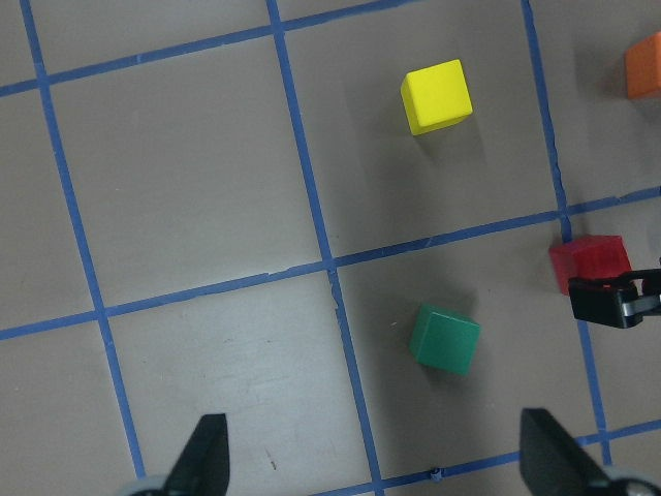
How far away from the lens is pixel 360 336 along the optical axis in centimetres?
49.1

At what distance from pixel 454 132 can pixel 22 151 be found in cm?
43.4

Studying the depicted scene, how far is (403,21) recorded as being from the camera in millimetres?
469

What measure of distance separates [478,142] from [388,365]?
0.24m

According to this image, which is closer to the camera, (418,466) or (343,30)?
(343,30)

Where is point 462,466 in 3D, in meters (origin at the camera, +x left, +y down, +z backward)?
(-0.133, 0.230, -0.500)

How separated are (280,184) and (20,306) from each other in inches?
11.63

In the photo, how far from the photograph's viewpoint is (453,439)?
19.61 inches

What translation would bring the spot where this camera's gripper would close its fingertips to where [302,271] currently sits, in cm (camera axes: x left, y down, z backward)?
(4.5, -3.4, -32.6)

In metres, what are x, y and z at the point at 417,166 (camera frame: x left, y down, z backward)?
(-0.083, -0.080, -0.479)

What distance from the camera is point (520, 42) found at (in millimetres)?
471

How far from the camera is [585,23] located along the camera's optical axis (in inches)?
18.47

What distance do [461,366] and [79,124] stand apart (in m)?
0.44

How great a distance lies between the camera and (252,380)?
1.620 ft

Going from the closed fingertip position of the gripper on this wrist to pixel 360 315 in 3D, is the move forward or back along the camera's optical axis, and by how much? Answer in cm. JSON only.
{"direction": "forward", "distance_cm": 32.9}

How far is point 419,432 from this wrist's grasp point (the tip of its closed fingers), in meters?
0.37

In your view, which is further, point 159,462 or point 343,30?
point 159,462

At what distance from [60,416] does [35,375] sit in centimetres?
5.0

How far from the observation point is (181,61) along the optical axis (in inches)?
18.58

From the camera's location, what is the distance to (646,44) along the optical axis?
17.33 inches

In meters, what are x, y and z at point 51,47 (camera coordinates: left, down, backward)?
(0.281, -0.198, -0.471)

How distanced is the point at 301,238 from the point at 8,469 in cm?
39.5

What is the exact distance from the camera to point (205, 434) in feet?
0.43

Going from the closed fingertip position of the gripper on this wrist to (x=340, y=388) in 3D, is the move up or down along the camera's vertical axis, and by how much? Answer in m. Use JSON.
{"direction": "down", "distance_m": 0.087}
